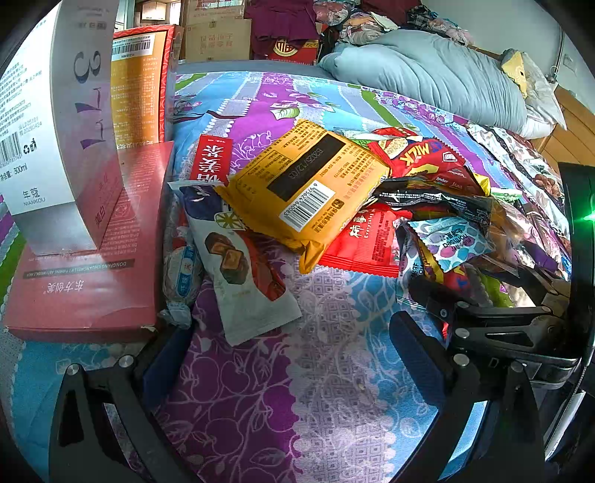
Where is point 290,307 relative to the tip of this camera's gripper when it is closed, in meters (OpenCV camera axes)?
(-0.003, -0.005, -0.021)

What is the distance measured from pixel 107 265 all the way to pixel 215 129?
0.634 feet

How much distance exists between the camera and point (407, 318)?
0.09 metres

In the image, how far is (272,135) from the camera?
0.22 m

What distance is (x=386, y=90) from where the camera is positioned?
60.0 centimetres

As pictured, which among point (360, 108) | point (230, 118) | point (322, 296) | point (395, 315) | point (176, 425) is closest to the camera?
point (176, 425)

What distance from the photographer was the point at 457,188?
154mm

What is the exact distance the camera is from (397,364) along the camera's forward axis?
0.10 metres

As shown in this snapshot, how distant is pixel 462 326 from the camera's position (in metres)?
0.08

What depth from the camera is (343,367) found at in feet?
0.31

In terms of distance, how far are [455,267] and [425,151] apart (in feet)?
0.30

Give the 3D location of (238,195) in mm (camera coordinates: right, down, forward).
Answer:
(-31, -28, 120)

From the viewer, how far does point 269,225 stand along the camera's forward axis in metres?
0.11

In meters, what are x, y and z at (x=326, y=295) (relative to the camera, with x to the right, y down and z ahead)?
(0.016, 0.026, 0.121)

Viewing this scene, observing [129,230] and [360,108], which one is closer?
[129,230]

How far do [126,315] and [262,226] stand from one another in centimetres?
8.0

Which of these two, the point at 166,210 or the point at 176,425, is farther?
the point at 166,210

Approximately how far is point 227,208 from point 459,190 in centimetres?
18.2

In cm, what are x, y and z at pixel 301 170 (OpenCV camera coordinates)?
(0.3, -4.3, 12.3)

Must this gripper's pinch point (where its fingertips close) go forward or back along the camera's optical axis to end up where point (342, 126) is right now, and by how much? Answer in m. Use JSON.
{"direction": "forward", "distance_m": 0.158}

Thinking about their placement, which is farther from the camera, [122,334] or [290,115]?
[290,115]

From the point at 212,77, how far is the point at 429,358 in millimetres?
661

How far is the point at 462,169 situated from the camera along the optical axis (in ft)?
0.52

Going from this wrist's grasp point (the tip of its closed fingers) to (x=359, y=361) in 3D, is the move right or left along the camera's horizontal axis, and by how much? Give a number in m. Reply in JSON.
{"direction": "right", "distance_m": 0.031}

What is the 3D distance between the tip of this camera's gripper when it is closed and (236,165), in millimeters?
124

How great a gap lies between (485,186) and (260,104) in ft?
1.06

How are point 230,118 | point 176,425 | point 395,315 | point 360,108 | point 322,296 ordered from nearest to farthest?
point 176,425 < point 395,315 < point 322,296 < point 230,118 < point 360,108
